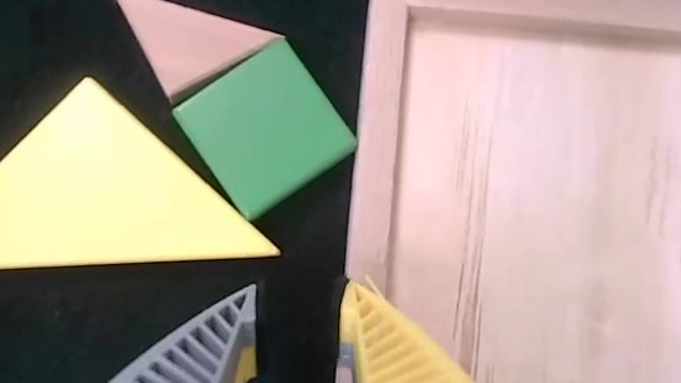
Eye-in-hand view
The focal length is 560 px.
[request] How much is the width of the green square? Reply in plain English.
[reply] The real width of the green square is roughly 1.5 in.
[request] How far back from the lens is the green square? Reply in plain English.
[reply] The green square appears at a camera distance of 6.1 in.
